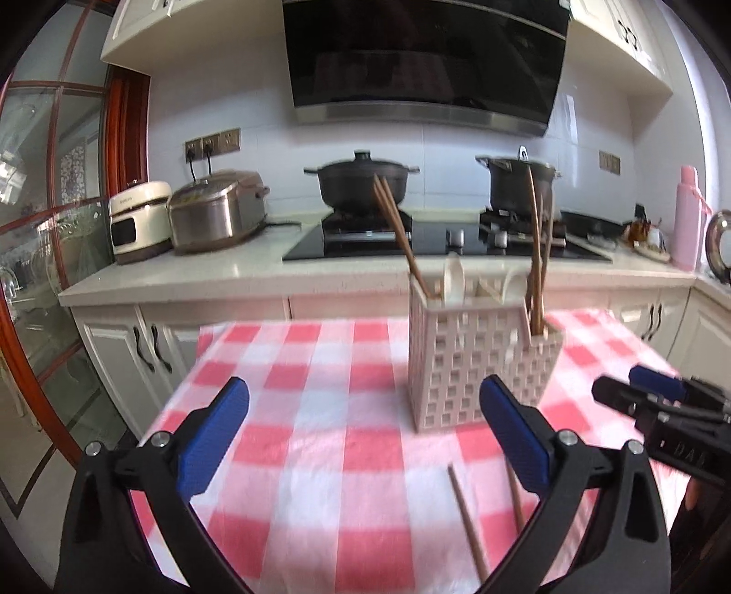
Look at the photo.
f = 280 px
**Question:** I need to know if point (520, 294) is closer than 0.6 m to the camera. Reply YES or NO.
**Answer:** YES

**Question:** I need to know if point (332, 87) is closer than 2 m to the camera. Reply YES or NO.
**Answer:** YES

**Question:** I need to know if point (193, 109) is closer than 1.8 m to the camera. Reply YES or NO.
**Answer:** YES

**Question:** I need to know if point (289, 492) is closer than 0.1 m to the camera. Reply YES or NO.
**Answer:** NO

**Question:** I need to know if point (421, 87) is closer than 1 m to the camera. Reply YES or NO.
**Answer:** YES

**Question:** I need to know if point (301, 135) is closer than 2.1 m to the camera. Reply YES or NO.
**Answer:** YES

